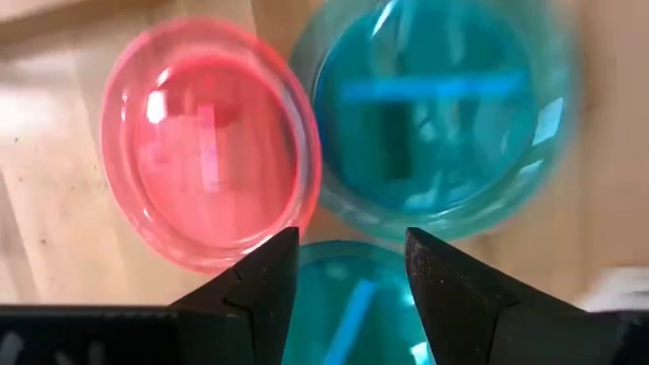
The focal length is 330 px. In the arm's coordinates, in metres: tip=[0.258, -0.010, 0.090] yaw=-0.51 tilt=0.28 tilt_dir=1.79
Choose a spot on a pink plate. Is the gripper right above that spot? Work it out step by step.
Pink plate: pixel (208, 152)
Spot straight below the gripper: (373, 193)
Error right in the image ≈ -0.111 m
Error up in the image ≈ 0.026 m
Image right, in the arm's axes = (cos(yaw), sin(yaw)) = (cos(-0.51), sin(-0.51)) = (0.873, -0.488)
Image up, in the arm's axes = (-sin(yaw), cos(yaw)) = (0.488, 0.873)
Move = error right · image right + error up · image up = -0.111 · (0.873, -0.488) + 0.026 · (0.488, 0.873) = (-0.084, 0.077) m
Target = tip + move = (0.258, -0.010) + (-0.084, 0.077) = (0.174, 0.067) m
Distance to move = √((-0.084)² + 0.077²) = 0.114 m
Lined up (within 0.02 m)? 0.114 ≥ 0.02, so no
